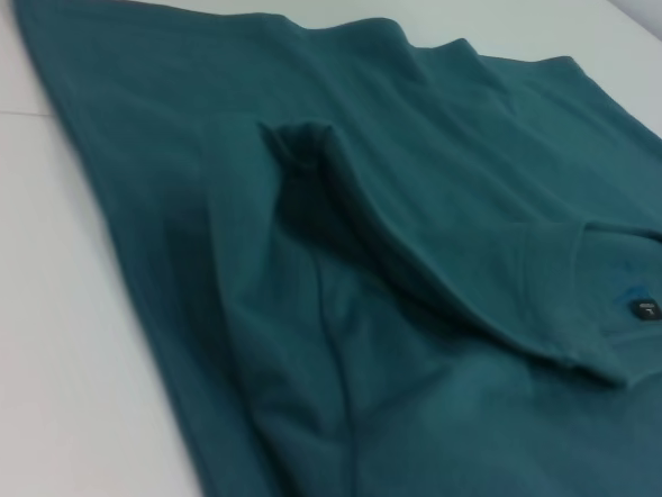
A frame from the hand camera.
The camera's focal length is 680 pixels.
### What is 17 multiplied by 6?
102

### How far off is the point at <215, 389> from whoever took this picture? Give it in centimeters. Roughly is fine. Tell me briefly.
I'd say 24 centimetres.

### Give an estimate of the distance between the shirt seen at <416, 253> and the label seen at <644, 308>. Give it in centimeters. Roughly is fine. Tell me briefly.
It's about 18 centimetres.

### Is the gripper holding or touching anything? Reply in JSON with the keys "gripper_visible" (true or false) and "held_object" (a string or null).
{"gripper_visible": false, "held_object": null}

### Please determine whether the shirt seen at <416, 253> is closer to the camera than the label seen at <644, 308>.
Yes

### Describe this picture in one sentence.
A dark teal garment lies loosely spread and folded on a white surface, with a small dark label showing near the right edge.

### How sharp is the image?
Somewhat soft and blurry

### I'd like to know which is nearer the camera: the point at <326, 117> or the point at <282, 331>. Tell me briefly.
The point at <282, 331>.

